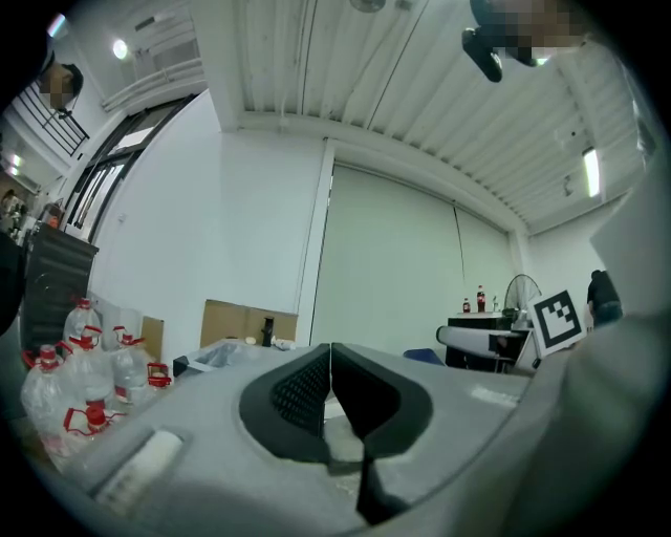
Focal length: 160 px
**what depth is point (261, 180) at**
115 cm

**Checking: how far is point (403, 321) from my camera right now?**
136 cm

**Looking at this photo, is point (247, 259) or point (416, 181) farther from where the picture was taken?**
Point (416, 181)

